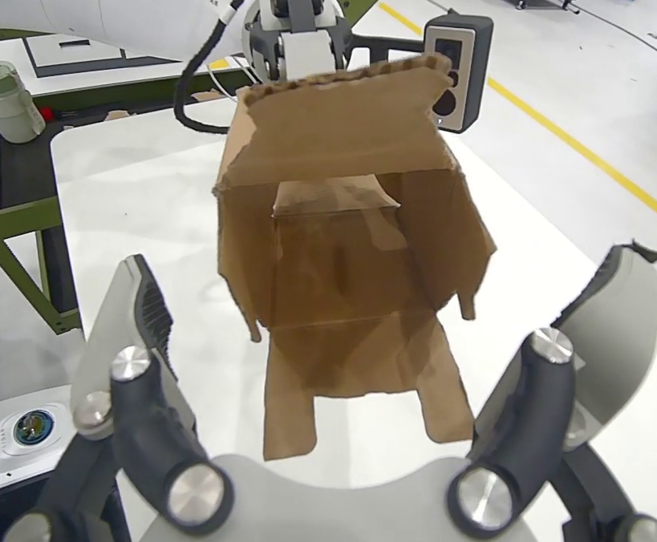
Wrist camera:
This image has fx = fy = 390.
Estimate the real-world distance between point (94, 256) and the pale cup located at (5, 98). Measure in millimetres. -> about 495 mm
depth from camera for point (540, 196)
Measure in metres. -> about 1.618 m
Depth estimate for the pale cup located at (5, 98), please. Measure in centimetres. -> about 67.0 cm
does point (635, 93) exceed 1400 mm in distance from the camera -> yep
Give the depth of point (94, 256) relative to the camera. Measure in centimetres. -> about 44.1 cm
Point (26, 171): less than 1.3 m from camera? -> yep
